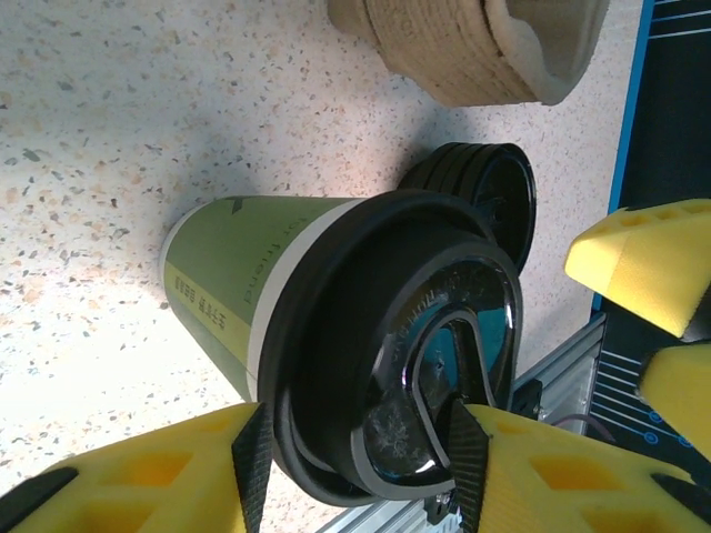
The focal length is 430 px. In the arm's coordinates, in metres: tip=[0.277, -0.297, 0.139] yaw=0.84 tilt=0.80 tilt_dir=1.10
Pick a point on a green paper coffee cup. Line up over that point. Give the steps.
Green paper coffee cup: at (230, 255)
Spot straight below the gripper: (361, 424)
Gap right in the picture ~ 0.003 m
Gap up in the picture ~ 0.027 m
Picture right, in the arm's axes = (cos(yaw), sin(yaw)) = (cos(0.84), sin(0.84)) = (0.667, 0.745)
Picture up, in the arm's axes = (-sin(yaw), cos(yaw)) = (-0.745, 0.667)
Move = gap right * picture right + gap up * picture up = 0.003 * (0.667, 0.745) + 0.027 * (-0.745, 0.667) = (-0.018, 0.020) m
Target = tip + move = (0.277, -0.297) + (-0.018, 0.020) = (0.259, -0.277) m
Length of the move = sqrt((-0.018)**2 + 0.020**2) = 0.027 m
Lined up before the move (within 0.02 m)? 0.027 >= 0.02, so no
